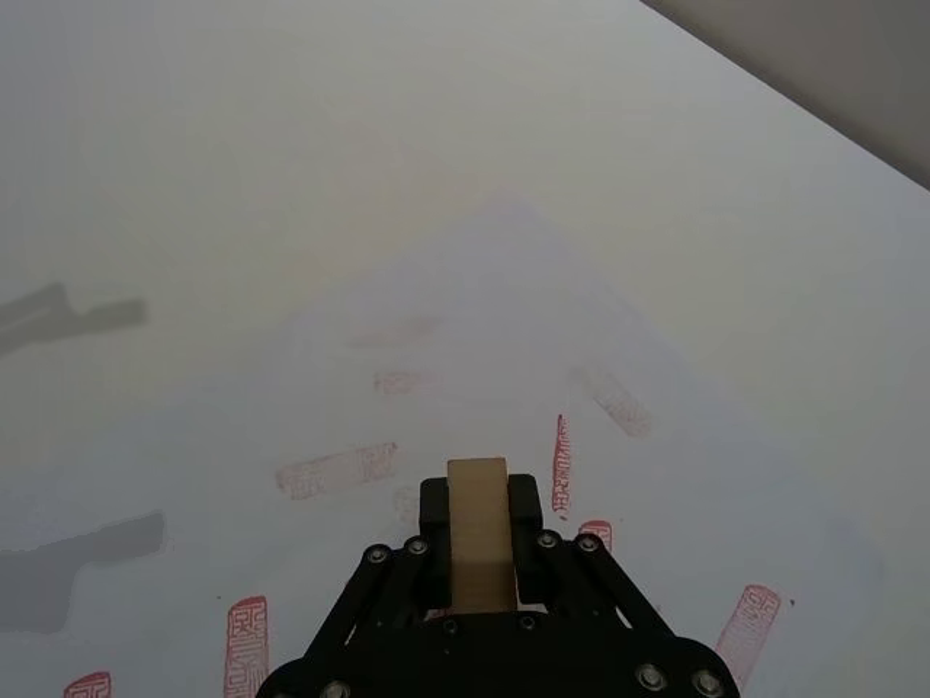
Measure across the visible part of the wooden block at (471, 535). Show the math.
True size ≈ 1.6 cm
Edges: (451, 537), (509, 533)
Size in pixels = √((509 - 451)² + (537 - 533)²) = 58 px
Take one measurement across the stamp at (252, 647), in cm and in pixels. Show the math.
True size ≈ 1.2 cm
Edges: (227, 647), (268, 647)
Size in pixels = 268 - 227 = 41 px
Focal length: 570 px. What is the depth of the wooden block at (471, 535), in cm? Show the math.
Distance from the camera = focal length × true size / size in pixels = 570 × 1.6 / 58 = 15.7 cm
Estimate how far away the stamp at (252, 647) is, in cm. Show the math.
Distance from the camera = focal length × true size / size in pixels = 570 × 1.2 / 41 = 16.7 cm
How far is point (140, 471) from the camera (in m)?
0.20
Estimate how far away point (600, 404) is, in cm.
21.6
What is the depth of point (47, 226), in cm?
23.4
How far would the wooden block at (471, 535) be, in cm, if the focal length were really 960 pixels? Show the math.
Distance from the camera = focal length × true size / size in pixels = 960 × 1.6 / 58 = 26.5 cm
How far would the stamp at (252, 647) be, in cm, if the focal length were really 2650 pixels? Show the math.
Distance from the camera = focal length × true size / size in pixels = 2650 × 1.2 / 41 = 77.6 cm
